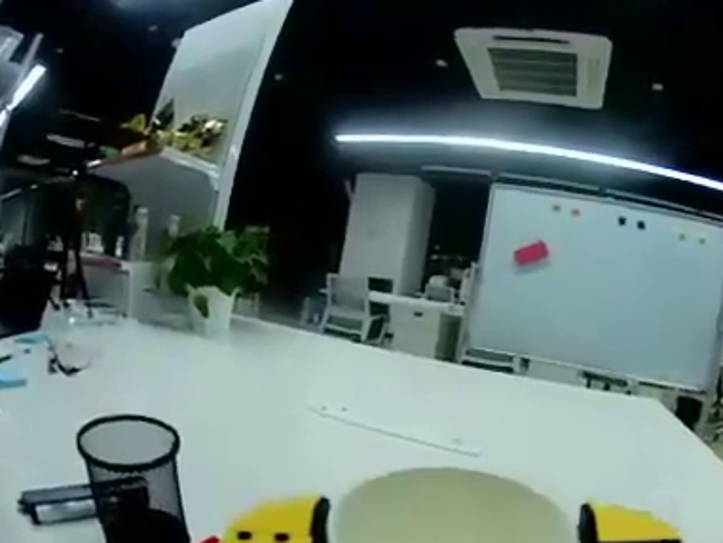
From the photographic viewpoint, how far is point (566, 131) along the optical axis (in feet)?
10.83

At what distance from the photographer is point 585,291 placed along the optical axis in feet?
3.85

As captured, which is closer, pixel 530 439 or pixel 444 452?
pixel 444 452

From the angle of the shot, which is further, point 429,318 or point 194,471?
point 429,318

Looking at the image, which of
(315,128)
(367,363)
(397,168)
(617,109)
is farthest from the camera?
(397,168)

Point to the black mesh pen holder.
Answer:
[135, 486]

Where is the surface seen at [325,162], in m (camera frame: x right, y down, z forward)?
(-0.569, -1.576, 5.681)

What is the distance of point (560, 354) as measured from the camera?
1.20m

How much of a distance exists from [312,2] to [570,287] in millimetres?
2479

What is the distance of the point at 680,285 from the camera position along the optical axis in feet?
3.31

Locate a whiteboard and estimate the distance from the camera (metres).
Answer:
[593, 278], 1.164 metres

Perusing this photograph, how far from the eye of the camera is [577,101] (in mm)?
2475

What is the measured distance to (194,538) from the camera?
272 millimetres

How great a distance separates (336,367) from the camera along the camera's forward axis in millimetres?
966

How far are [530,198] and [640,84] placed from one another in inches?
77.25

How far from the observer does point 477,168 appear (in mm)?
5331

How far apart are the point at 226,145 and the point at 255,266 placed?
540 mm

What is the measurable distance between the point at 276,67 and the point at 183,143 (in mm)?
2435

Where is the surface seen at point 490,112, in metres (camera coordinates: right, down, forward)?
(1.131, -1.519, 3.420)
